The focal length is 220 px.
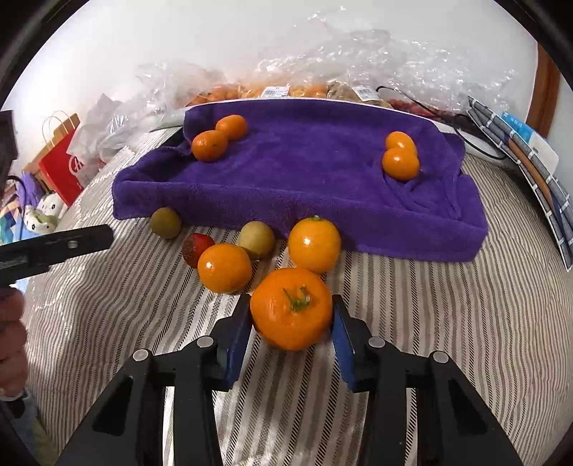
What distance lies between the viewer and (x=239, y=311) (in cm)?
9.7

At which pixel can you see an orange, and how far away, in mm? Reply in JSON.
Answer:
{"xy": [291, 308], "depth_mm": 93}

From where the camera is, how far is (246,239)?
0.141 metres

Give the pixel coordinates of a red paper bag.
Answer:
[61, 161]

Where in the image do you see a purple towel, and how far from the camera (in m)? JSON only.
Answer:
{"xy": [304, 176], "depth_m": 0.199}

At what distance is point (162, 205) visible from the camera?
0.566ft

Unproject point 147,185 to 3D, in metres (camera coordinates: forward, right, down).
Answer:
(0.164, -0.130, -0.053)

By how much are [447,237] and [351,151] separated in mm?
145

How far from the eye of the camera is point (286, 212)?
143mm

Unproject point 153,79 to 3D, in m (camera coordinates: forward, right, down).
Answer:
(0.244, -0.238, -0.283)

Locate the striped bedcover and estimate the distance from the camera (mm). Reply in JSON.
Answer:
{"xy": [448, 323], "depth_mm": 112}

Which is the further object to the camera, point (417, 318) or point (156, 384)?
point (417, 318)

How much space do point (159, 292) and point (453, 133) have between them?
37.4 centimetres

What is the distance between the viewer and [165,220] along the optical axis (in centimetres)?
15.8

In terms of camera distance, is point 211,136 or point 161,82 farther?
point 161,82

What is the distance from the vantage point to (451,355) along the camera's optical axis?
9.8 cm

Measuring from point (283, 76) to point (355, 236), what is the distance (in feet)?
1.217

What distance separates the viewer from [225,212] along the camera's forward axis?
158 millimetres

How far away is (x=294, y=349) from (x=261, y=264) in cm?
6.8

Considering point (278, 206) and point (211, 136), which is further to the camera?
point (211, 136)

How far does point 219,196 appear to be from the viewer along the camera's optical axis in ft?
0.489

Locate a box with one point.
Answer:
[542,149]
